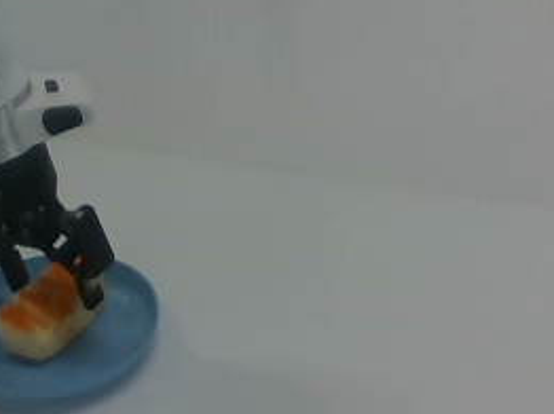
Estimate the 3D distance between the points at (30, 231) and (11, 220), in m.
0.027
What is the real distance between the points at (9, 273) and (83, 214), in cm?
13.3
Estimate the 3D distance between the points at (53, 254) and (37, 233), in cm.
2.3
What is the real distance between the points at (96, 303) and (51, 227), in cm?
8.5
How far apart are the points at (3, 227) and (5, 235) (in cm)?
1.0
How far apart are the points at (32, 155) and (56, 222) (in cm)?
6.5
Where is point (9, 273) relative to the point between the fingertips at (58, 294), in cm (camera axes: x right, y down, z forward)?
-4.4, -1.9, 0.7
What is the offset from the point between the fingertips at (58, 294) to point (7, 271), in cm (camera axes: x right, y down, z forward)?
-4.6, -2.1, 0.5
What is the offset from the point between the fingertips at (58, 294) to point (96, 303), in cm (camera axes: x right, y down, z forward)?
3.4, 0.5, -4.2
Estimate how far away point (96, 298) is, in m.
1.111
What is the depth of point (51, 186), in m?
1.073
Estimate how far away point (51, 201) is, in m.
1.074
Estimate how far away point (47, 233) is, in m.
1.085
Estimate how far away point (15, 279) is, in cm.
117.1
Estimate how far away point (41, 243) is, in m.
1.089
